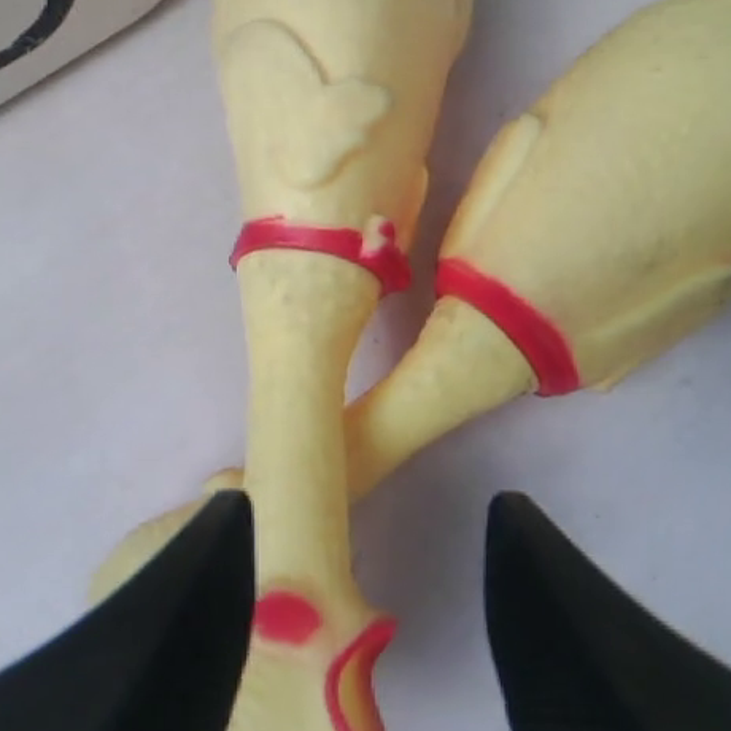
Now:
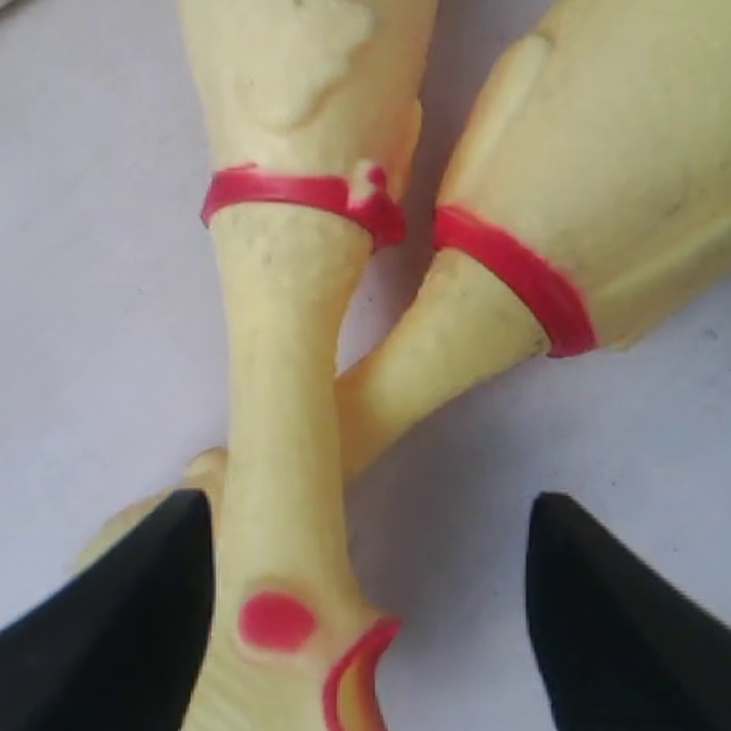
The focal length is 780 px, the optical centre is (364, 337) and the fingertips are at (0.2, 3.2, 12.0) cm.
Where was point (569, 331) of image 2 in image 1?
[555, 372]
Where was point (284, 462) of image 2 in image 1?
[296, 477]
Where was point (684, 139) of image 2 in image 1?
[658, 207]
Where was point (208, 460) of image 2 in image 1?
[223, 479]
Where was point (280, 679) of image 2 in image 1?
[287, 669]
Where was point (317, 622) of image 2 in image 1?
[321, 619]
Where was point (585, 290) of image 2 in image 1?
[570, 335]
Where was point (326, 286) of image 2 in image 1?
[339, 323]
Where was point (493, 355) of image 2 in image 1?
[486, 391]
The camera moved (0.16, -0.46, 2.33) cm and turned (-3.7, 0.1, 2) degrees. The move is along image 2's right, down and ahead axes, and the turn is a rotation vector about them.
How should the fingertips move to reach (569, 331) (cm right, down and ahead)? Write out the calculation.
Match in image 1: (555, 372)
Lens distortion: small
With the camera's turn undone = (555, 372) rotated by (3.7, -0.1, -2) degrees = (554, 315)
Shift in y = 315 - 331 = -16 px
Pixels from centre = 315 - 337 = -22 px
Depth = (focal length * move down - pixels from centre * move ahead) / shift = (780 * (-0.46) - (-22) * 2.33) / (-16) = (-358.8 - (-51.26)) / (-16) = -307.54 / (-16) = 19.2 cm
Right of the camera = (x - centre x) * depth / focal length = (569 - 364) * 19.2 / 780 = 5.0 cm
Down from the camera = (y - centre y) * depth / focal length = (331 - 337) * 19.2 / 780 = -0.1 cm
From the fingertips = (right, down, depth) - fingertips = (5.0, -0.1, 19.2) - (0.2, 3.2, 12.0) = (4.8, -3.3, 7.2) cm
Between the fingers? no
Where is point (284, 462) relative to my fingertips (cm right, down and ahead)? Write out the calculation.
Match in image 1: (296, 477)
Lens distortion: small
With the camera's turn undone = (296, 477) rotated by (3.7, -0.1, -2) degrees = (299, 428)
Shift in y = 428 - 462 = -34 px
Pixels from centre = 428 - 337 = 91 px
Depth = (focal length * move down - pixels from centre * move ahead) / shift = (780 * (-0.46) - 91 * 2.33) / (-34) = (-358.8 - 212.03) / (-34) = -570.83 / (-34) = 16.8 cm
Right of the camera = (x - centre x) * depth / focal length = (284 - 364) * 16.8 / 780 = -1.7 cm
Down from the camera = (y - centre y) * depth / focal length = (462 - 337) * 16.8 / 780 = 2.7 cm
From the fingertips = (right, down, depth) - fingertips = (-1.7, 2.7, 16.8) - (0.2, 3.2, 12.0) = (-1.9, -0.5, 4.8) cm
Between the fingers? no
